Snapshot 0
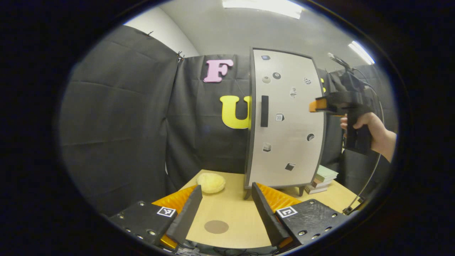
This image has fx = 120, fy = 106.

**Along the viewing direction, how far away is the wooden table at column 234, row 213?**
about 19 inches

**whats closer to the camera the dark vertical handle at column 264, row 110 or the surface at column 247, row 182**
the dark vertical handle at column 264, row 110

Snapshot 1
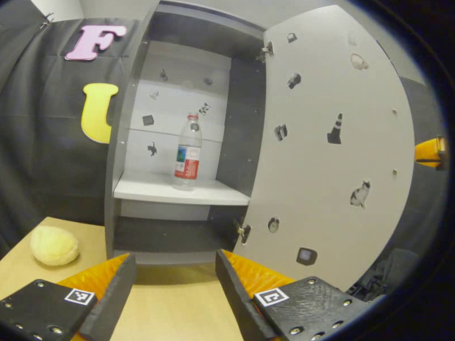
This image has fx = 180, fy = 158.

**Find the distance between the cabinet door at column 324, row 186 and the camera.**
about 12 inches

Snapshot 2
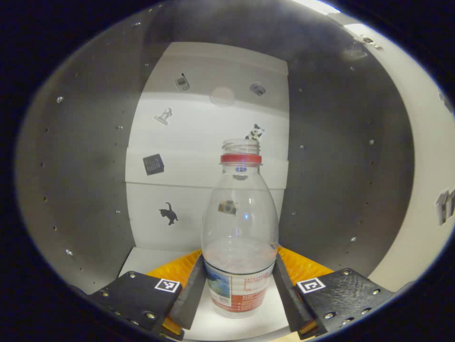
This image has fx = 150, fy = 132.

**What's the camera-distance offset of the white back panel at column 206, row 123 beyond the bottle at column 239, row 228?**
about 9 inches

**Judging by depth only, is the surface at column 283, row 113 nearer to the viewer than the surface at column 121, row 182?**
no

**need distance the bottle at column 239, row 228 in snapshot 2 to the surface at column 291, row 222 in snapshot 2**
about 12 inches

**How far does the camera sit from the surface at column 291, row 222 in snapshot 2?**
about 13 inches

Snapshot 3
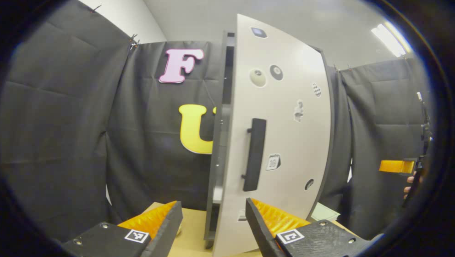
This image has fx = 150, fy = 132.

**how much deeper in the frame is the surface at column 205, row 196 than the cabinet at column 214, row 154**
about 18 inches

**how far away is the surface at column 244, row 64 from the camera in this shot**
about 12 inches

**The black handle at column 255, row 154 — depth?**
about 11 inches

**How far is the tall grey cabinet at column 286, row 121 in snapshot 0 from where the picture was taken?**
about 19 inches

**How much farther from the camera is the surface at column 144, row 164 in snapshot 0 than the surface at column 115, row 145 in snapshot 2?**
20 inches

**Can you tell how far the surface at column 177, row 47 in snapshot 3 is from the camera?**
about 41 inches

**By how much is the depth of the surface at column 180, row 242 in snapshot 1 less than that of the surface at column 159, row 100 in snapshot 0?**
14 inches

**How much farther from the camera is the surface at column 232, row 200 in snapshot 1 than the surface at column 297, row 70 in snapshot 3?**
6 inches

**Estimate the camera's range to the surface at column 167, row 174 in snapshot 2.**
about 12 inches

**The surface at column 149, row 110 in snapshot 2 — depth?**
about 11 inches

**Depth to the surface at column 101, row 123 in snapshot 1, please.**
about 26 inches

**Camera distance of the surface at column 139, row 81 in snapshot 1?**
about 23 inches

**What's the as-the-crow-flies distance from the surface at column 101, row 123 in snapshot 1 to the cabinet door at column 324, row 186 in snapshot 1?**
about 35 inches

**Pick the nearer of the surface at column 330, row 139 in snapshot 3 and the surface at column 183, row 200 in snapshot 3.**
the surface at column 330, row 139 in snapshot 3

